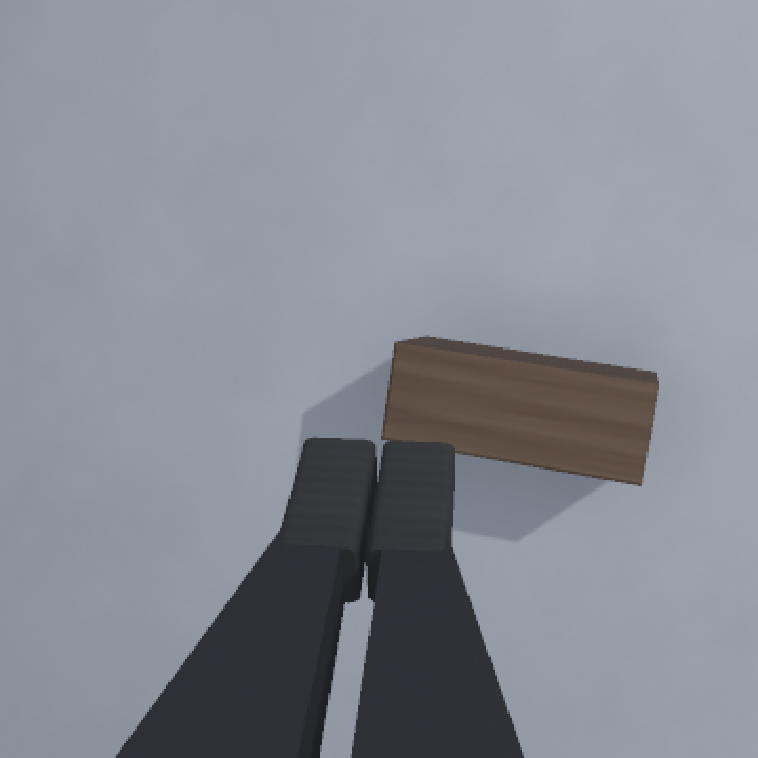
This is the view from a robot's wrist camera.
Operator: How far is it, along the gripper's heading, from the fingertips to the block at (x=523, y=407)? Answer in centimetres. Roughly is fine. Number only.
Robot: 14
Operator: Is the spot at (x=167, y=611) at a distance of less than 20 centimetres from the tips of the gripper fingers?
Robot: No
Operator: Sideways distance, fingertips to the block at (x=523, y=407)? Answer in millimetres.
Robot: 29 right
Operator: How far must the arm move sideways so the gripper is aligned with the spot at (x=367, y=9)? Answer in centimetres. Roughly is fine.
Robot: 3 left
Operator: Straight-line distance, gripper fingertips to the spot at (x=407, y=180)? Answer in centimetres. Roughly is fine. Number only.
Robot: 25
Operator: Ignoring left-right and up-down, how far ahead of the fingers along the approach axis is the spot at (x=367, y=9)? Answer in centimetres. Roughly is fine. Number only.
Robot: 28
